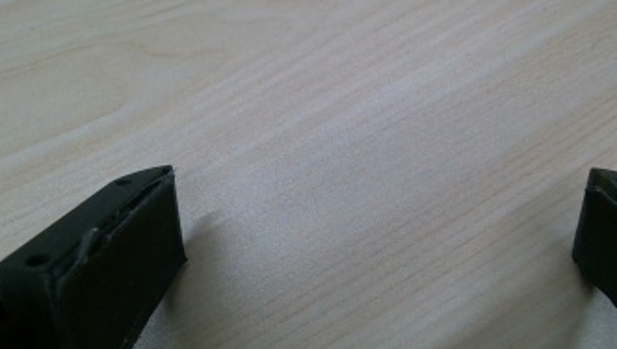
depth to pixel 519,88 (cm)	12
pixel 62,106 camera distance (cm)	13
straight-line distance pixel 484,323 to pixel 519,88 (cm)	7
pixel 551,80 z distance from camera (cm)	12
